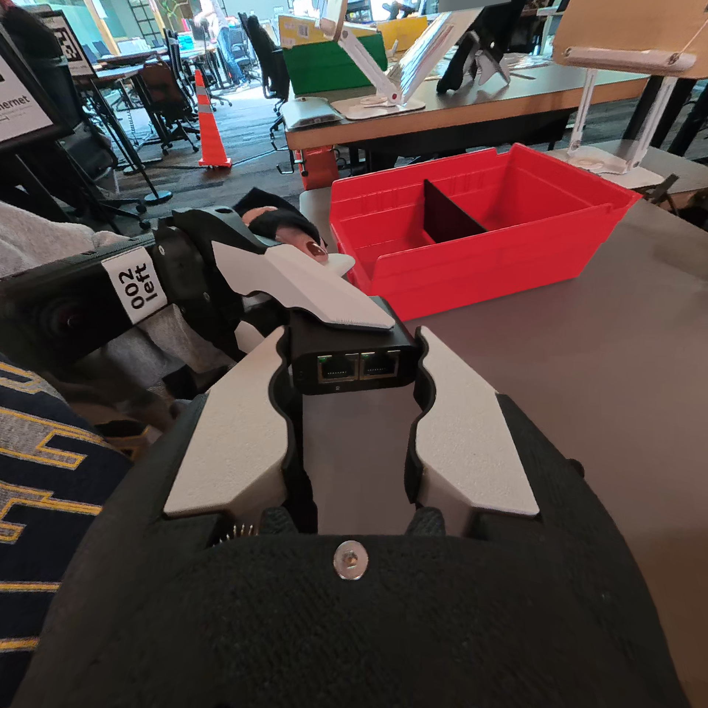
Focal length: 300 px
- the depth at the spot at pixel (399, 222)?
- Roughly 46.9 cm from the viewpoint.
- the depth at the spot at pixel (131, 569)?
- Roughly 5.2 cm from the viewpoint.
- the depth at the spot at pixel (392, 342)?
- Roughly 11.7 cm from the viewpoint.
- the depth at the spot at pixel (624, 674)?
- Roughly 4.0 cm from the viewpoint.
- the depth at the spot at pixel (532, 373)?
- Roughly 29.7 cm from the viewpoint.
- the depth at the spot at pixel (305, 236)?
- Roughly 16.7 cm from the viewpoint.
